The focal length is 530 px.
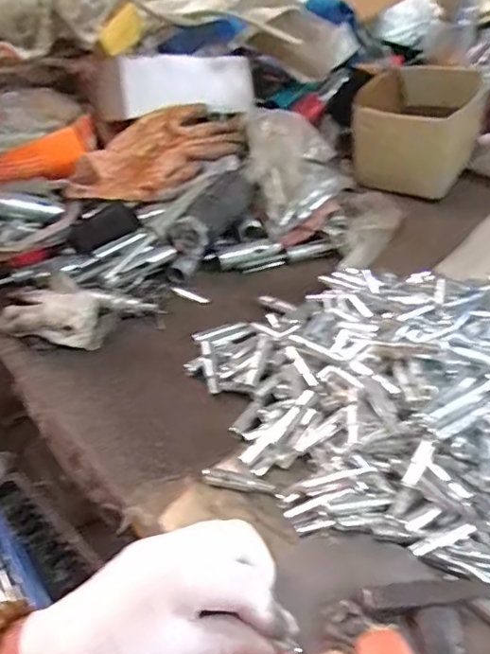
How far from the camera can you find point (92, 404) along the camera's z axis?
473 mm

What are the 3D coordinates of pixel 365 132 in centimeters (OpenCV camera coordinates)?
(14.9, -23.4, 66.5)

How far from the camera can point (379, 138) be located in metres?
0.655

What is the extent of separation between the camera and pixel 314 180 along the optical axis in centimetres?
61.6

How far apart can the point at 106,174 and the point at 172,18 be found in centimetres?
19.7

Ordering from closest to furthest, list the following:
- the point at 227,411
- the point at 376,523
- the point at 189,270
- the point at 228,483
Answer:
the point at 376,523
the point at 228,483
the point at 227,411
the point at 189,270

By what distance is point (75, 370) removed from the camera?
506mm

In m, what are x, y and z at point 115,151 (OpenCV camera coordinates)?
(-0.137, -0.187, 0.618)

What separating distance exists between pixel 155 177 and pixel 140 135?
0.152 ft

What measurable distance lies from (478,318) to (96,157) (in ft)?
1.366

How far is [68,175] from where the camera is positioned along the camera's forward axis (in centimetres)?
58.9

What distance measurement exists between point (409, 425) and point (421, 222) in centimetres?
34.9

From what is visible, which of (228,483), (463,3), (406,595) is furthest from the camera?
(463,3)

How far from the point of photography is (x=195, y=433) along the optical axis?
0.438m

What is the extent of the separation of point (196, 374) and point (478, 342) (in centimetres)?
24.3

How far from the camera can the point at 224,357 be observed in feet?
1.580

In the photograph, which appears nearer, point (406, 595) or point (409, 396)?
point (406, 595)

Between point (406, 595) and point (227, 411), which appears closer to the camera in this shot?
point (406, 595)

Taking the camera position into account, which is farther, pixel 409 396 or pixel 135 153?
pixel 135 153

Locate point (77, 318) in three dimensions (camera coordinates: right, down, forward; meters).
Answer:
(-0.154, -0.006, 0.518)

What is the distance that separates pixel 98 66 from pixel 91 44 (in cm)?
2.9

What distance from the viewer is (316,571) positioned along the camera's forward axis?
12.97 inches

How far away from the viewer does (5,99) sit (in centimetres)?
63.7
